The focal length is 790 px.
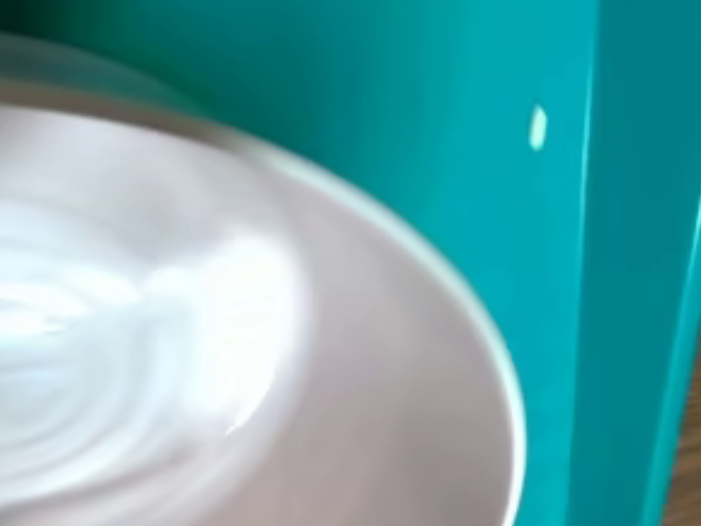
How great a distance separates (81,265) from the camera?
0.338ft

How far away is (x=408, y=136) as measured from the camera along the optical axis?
11.2cm

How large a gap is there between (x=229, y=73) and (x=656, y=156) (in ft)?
0.202

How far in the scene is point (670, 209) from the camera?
11.9cm

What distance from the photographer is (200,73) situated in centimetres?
9.6

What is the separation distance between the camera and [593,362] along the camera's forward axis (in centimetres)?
14.8

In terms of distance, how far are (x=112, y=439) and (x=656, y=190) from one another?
0.091m

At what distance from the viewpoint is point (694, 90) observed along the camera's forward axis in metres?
0.107

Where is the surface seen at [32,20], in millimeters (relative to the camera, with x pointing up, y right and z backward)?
(27, -35, -87)

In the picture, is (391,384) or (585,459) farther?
(585,459)

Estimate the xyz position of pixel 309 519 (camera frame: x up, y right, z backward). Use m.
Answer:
(-0.044, -0.007, -0.133)

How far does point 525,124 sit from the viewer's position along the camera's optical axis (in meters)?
0.117

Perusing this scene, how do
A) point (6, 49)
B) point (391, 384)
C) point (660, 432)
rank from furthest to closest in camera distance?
point (660, 432) → point (391, 384) → point (6, 49)

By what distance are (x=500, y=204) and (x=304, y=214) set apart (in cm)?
3.3

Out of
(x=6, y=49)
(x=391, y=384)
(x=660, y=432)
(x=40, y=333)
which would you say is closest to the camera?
(x=6, y=49)

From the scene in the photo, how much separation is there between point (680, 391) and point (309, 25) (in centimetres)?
9.4

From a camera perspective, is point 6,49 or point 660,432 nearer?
point 6,49

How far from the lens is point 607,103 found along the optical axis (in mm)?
117

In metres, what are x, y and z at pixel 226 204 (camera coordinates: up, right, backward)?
(0.007, -0.016, -0.103)

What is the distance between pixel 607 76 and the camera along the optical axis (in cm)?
11.5

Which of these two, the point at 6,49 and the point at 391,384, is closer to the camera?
the point at 6,49

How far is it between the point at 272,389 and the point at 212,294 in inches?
0.89
